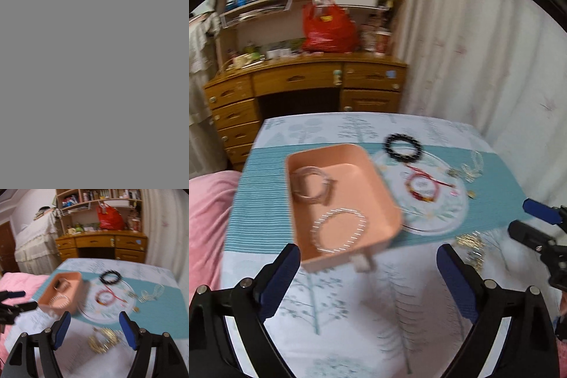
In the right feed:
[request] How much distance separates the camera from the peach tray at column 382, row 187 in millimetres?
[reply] 244
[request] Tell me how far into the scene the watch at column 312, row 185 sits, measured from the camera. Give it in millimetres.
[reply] 278
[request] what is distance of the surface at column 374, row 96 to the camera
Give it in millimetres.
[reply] 923
